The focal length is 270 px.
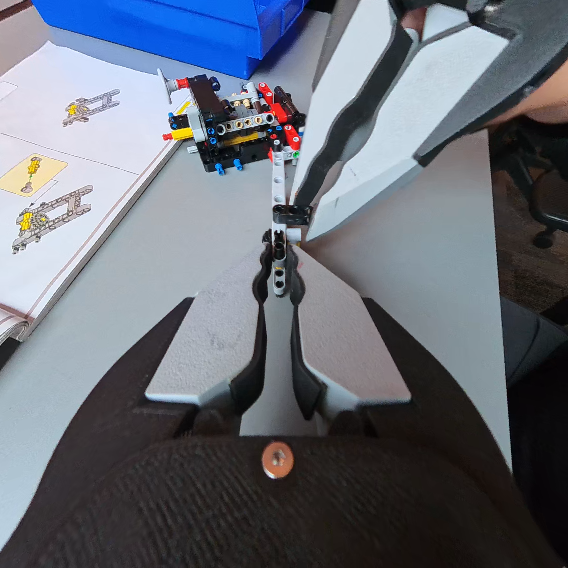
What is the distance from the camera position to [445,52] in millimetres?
93

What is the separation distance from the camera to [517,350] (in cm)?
28.6

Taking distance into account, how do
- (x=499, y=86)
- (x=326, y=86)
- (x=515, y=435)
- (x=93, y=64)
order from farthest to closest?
(x=93, y=64) > (x=515, y=435) > (x=326, y=86) > (x=499, y=86)

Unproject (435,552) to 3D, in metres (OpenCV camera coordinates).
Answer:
(0.022, 0.040, 0.042)

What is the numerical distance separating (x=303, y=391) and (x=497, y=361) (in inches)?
6.51

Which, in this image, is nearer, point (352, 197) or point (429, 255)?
point (352, 197)

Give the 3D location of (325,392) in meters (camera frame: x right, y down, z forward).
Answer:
(0.010, 0.027, 0.069)

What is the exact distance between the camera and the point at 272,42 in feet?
0.908

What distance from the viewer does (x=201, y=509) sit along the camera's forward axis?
0.046 metres

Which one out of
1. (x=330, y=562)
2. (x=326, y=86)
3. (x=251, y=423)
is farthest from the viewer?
(x=251, y=423)

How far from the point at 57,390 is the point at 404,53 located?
0.236 meters

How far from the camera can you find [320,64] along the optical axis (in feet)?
0.407

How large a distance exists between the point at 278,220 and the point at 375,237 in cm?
9.9

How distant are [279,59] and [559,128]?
288 millimetres

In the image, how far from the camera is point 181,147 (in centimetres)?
23.6

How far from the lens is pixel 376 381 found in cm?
7.0

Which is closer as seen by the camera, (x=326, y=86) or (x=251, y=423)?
(x=326, y=86)

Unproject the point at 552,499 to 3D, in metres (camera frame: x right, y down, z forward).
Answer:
(0.175, 0.139, 0.184)

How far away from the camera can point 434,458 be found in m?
0.055

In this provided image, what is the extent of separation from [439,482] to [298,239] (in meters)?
0.117

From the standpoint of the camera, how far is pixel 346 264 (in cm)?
19.7

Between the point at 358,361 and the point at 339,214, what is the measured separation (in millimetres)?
81

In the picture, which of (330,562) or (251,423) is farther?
(251,423)
